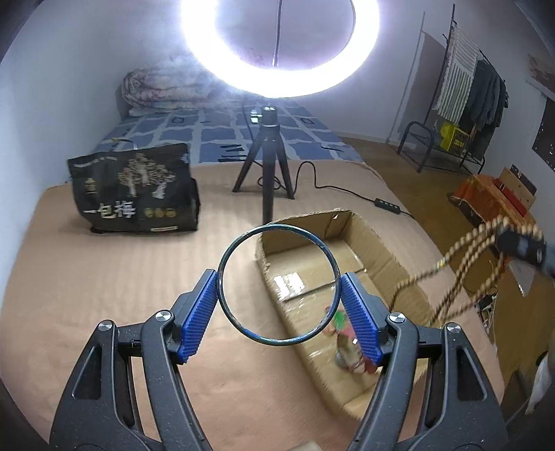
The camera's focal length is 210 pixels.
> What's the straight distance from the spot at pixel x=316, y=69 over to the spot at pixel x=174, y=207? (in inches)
11.1 in or so.
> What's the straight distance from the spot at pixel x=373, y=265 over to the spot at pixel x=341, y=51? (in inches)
12.3 in or so.
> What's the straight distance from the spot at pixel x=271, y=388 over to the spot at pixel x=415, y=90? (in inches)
92.7 in or so.
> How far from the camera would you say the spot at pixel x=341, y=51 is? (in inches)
The spot at pixel x=341, y=51 sits about 8.2 in away.
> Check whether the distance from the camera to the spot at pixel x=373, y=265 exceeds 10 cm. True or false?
True
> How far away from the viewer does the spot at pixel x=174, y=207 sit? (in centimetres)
It's about 29.4 cm away.
